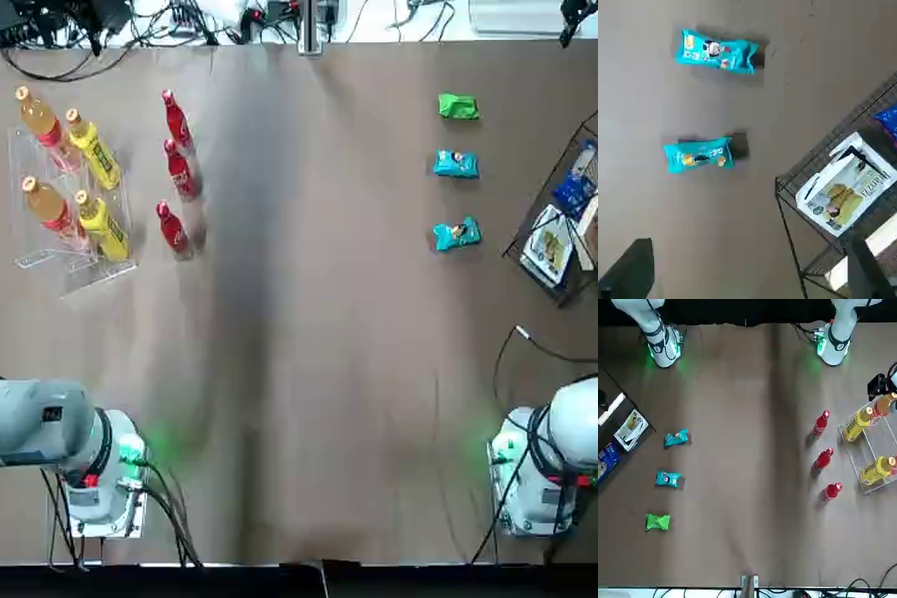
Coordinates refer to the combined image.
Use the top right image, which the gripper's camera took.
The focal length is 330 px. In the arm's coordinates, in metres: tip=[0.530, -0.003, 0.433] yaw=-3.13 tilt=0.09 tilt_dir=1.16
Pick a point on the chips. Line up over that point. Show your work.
Chips: pixel (716, 53)
Where the gripper would land: (776, 109)
Offset right in the image ~ -0.094 m
Offset up in the image ~ 0.096 m
Image right, in the arm's axes = (cos(yaw), sin(yaw)) = (cos(-3.13), sin(-3.13)) = (-1.000, -0.012)
Image up, in the arm's axes = (-sin(yaw), cos(yaw)) = (0.012, -1.000)
Move = offset right * image right + offset up * image up = -0.094 * (-1.000, -0.012) + 0.096 * (0.012, -1.000) = (0.095, -0.095) m
New position = tip + move = (0.530, -0.003) + (0.095, -0.095) = (0.625, -0.098) m
Length of the move = sqrt(0.095**2 + (-0.095)**2) = 0.134 m
Lined up to begin with (within 0.02 m)? 0.134 >= 0.02, so no
